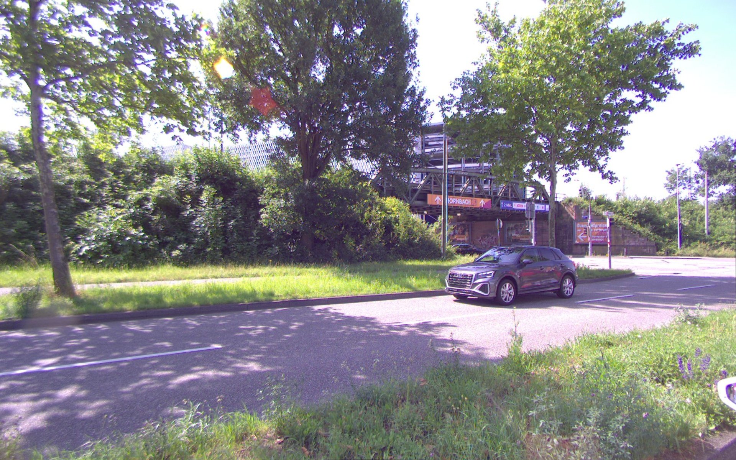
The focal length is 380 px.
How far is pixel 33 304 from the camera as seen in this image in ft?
23.7

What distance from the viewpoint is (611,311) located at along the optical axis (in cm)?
806

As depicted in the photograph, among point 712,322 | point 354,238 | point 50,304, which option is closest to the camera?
point 712,322

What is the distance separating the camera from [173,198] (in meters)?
20.7

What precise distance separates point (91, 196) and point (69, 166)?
10.5 feet

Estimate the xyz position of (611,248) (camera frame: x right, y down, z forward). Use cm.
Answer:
(2923, 180, 4573)

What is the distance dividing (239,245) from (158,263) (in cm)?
425

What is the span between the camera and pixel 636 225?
45.2m

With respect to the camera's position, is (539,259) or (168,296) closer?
(168,296)

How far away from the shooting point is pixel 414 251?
84.9 feet

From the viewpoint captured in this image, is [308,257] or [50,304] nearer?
[50,304]

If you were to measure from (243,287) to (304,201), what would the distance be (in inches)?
488

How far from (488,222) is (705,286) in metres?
39.6

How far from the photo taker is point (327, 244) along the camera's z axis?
24021 millimetres

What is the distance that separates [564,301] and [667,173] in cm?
5742

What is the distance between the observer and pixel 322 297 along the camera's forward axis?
9717 millimetres

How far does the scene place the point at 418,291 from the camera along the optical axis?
11.3 m

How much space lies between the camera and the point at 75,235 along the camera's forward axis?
18.2 meters

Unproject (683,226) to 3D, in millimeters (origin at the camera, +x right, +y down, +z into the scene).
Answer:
(37608, -720, 45439)

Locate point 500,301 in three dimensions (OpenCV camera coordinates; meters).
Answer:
(3.35, 1.70, 9.77)

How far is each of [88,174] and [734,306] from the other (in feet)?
90.5

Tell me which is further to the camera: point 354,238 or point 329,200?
point 354,238

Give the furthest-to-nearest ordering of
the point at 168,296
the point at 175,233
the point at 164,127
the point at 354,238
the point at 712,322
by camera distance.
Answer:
the point at 354,238, the point at 175,233, the point at 164,127, the point at 168,296, the point at 712,322
